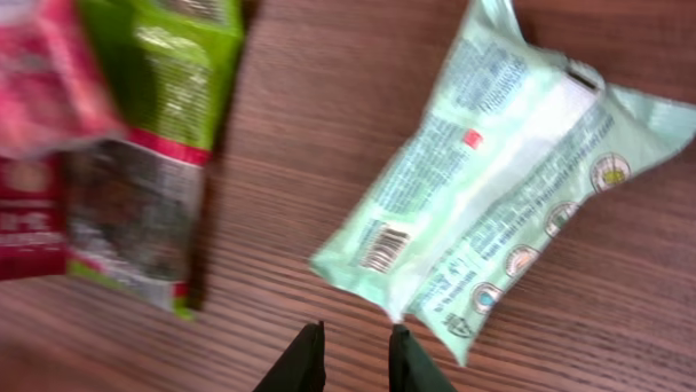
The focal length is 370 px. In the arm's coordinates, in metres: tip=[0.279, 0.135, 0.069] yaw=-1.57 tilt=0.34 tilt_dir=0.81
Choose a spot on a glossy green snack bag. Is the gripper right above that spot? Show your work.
Glossy green snack bag: at (167, 41)
Going straight down, the gripper lands at: (401, 246)
Error right in the image ~ -0.112 m
Error up in the image ~ 0.094 m
Image right, in the arm's axes = (cos(yaw), sin(yaw)) = (cos(-1.57), sin(-1.57)) = (0.001, -1.000)
Image up, in the arm's axes = (-sin(yaw), cos(yaw)) = (1.000, 0.001)
Move = error right * image right + error up * image up = -0.112 * (0.001, -1.000) + 0.094 * (1.000, 0.001) = (0.094, 0.112) m
Target = tip + move = (0.279, 0.135) + (0.094, 0.112) = (0.373, 0.247) m
Distance to move = sqrt(0.094**2 + 0.112**2) = 0.146 m
Lined up (within 0.02 m)? 0.146 >= 0.02, so no
